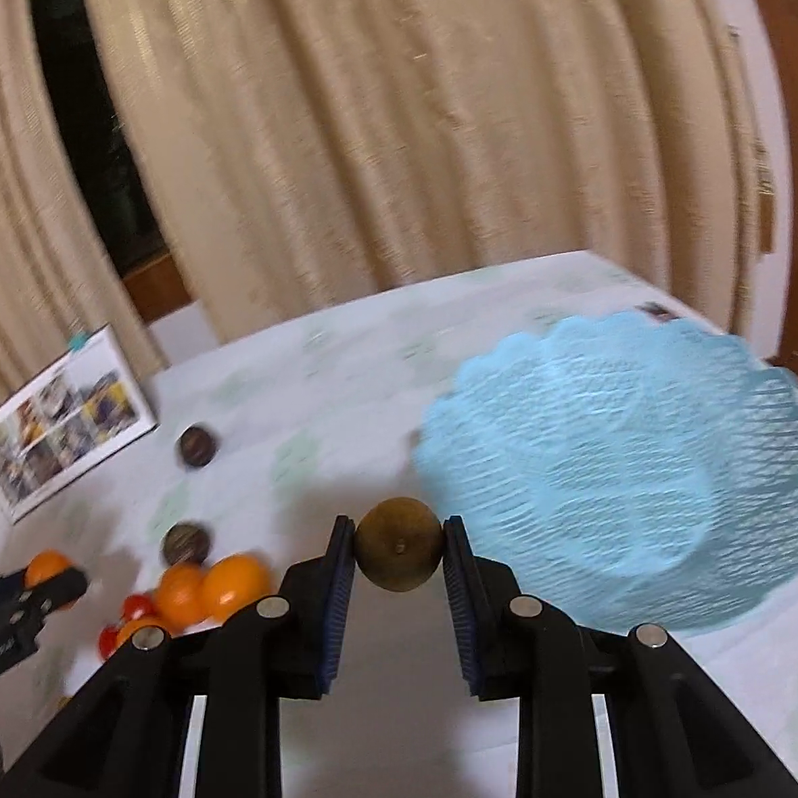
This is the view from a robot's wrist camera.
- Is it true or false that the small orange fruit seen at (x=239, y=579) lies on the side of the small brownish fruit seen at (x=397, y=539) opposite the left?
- False
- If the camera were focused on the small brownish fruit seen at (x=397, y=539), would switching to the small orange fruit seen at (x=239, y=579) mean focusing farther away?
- Yes
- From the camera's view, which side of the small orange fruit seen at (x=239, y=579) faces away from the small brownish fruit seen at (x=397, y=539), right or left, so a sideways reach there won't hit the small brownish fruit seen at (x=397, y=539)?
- Left
